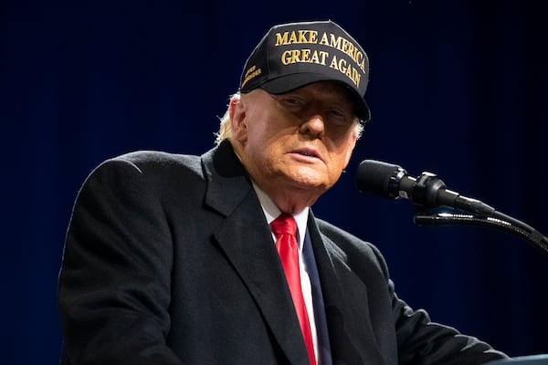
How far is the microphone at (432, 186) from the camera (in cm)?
472.8
